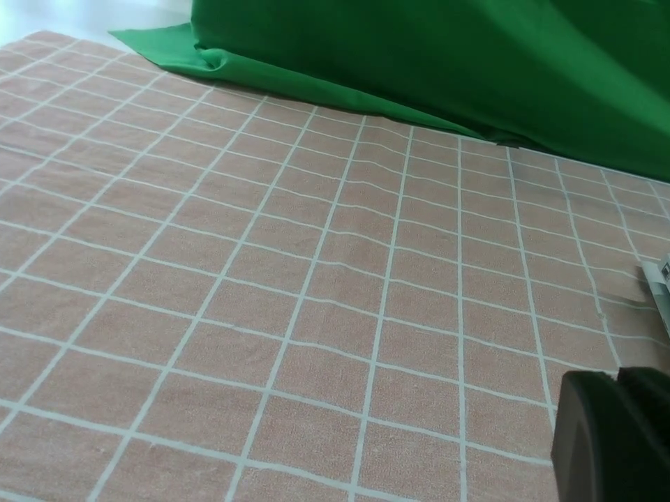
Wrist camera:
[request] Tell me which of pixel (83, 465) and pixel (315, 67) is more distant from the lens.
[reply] Pixel (315, 67) is further.
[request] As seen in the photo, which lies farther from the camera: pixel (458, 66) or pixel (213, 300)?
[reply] Pixel (458, 66), I'd say.
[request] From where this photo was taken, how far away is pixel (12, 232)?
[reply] That's 39.6 centimeters.
